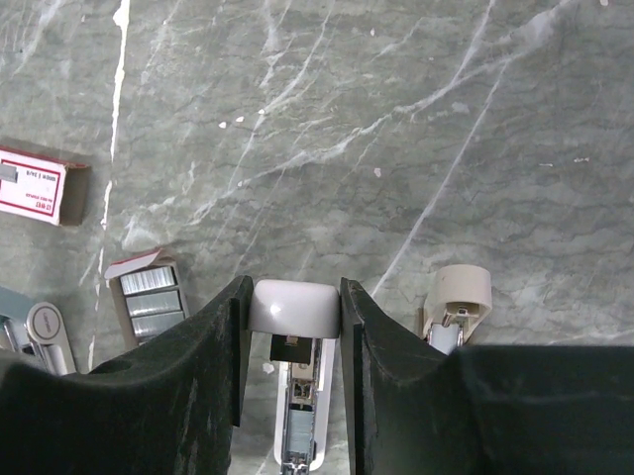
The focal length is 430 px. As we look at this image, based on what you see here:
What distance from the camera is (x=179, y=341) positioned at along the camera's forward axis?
0.089m

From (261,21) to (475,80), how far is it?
123mm

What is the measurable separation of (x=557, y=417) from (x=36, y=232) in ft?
1.035

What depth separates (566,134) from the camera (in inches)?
8.65

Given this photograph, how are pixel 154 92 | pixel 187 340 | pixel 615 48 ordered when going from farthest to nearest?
pixel 154 92 > pixel 615 48 > pixel 187 340

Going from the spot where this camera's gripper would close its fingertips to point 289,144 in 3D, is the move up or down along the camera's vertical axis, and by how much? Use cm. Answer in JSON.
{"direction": "up", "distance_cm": 7.0}

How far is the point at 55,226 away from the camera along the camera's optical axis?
0.893ft

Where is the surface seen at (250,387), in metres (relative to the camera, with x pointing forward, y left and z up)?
(0.260, 0.041, -0.091)

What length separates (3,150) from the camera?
0.257 m

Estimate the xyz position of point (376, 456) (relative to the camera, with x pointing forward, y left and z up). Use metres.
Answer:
(0.071, -0.010, -0.036)

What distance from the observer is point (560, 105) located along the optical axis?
0.719 ft

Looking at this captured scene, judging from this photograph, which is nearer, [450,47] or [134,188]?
[450,47]

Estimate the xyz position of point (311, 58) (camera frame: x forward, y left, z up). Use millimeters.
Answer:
(238, 3, 99)

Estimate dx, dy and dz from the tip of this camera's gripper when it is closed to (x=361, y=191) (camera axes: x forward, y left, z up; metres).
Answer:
(0.090, -0.031, 0.044)

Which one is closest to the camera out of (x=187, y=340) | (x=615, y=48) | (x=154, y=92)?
(x=187, y=340)

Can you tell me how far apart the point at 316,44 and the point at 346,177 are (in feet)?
0.248

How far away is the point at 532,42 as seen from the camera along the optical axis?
0.219 metres

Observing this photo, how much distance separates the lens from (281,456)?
8.86 inches

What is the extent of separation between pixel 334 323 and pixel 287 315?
0.015 m

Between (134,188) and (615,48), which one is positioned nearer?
(615,48)

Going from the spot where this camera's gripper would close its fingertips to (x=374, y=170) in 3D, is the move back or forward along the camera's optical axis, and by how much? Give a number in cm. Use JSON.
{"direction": "forward", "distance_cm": 8.8}

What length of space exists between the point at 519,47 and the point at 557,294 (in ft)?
0.427

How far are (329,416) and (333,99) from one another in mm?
182

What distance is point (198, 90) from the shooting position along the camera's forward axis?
24.9cm

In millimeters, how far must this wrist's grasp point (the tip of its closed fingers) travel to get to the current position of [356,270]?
98

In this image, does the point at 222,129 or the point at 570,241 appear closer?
the point at 570,241

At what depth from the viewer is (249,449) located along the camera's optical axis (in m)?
0.263
